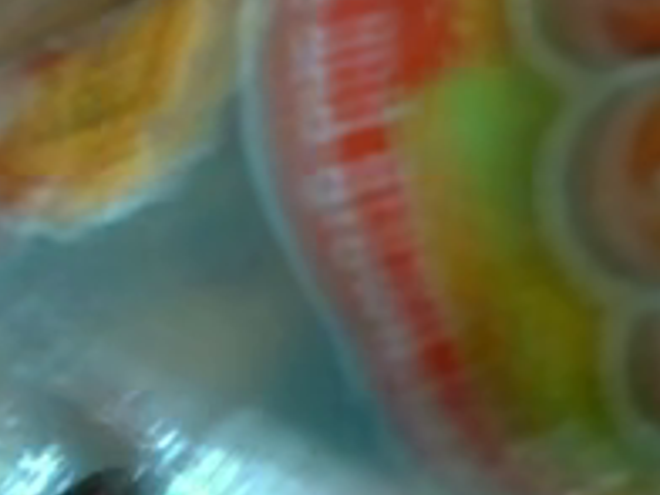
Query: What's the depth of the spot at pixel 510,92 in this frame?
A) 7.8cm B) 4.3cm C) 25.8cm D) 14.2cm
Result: A
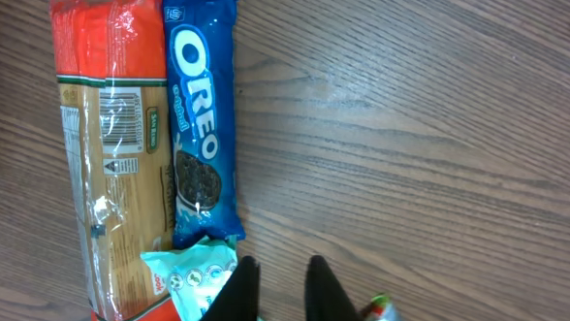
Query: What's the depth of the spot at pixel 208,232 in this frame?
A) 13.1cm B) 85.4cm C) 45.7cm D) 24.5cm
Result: D
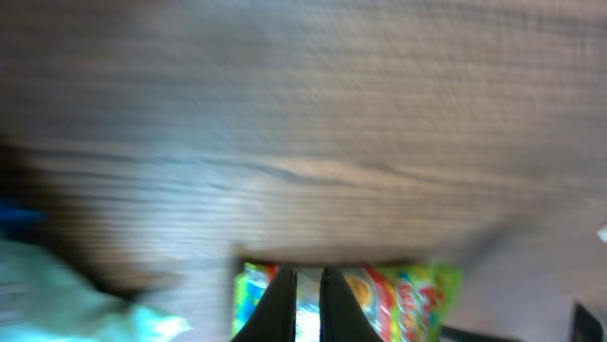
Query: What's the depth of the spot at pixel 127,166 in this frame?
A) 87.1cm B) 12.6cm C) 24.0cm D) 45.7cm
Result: B
